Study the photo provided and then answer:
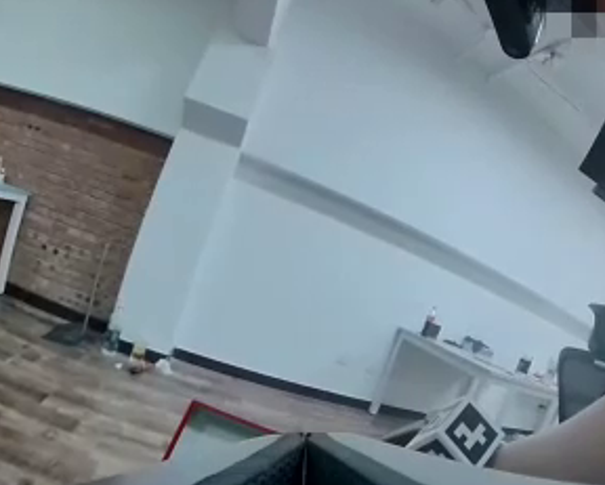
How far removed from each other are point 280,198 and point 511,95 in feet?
7.763

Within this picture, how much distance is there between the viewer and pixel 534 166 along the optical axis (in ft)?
8.571

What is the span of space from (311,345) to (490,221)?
71.45 inches

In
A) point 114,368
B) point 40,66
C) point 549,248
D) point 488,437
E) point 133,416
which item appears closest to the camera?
point 488,437

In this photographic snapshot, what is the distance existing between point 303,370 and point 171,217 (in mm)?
1430

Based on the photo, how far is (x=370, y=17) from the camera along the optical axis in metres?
2.249

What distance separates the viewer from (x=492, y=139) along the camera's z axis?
2493 millimetres

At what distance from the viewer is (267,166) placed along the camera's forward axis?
2.144 meters

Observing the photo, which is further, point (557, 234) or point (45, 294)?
point (557, 234)

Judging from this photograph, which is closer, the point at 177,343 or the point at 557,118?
the point at 177,343

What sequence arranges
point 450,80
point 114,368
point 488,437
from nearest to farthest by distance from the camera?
point 488,437
point 114,368
point 450,80

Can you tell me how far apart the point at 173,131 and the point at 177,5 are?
0.997m

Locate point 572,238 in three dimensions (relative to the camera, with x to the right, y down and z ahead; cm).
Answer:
(281.4, -11.2, 275.6)

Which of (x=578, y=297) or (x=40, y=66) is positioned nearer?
(x=40, y=66)

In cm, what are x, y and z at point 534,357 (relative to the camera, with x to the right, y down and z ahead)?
(246.8, 116.7, 278.5)

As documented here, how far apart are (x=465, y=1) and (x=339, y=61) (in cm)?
107.8

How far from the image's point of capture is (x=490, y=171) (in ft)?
8.151

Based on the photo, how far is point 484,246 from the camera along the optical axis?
2.477m

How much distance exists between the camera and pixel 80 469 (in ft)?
2.548

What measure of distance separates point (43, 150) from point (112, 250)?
2.954 ft

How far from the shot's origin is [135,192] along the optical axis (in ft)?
6.587

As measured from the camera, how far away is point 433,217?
7.738 feet

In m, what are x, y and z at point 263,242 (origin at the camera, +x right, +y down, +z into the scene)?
(-0.268, -0.003, 2.187)
